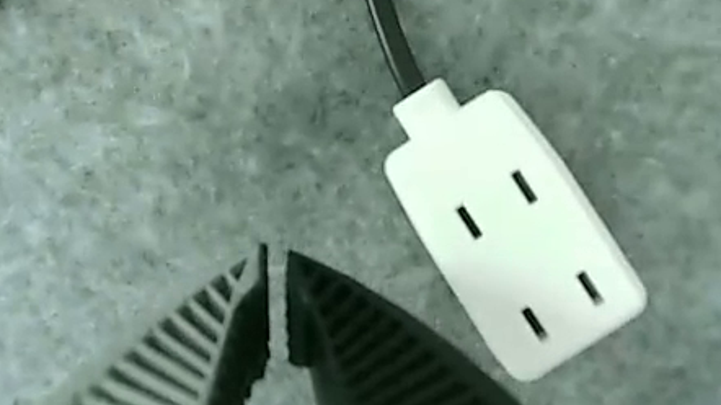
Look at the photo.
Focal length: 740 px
Query: How long is the white outlet socket physically? Reply in plain English.
Result: Physically, the white outlet socket is about 5.1 centimeters in length.
Query: need width of the white outlet socket
Reply in plain English.
Result: The span of the white outlet socket from edge to edge is 2.6 centimeters.
Query: Compute the depth of the white outlet socket in camera coordinates. Reply in plain English.
Result: As far as I can tell, the white outlet socket is 12.2 centimeters from the camera.
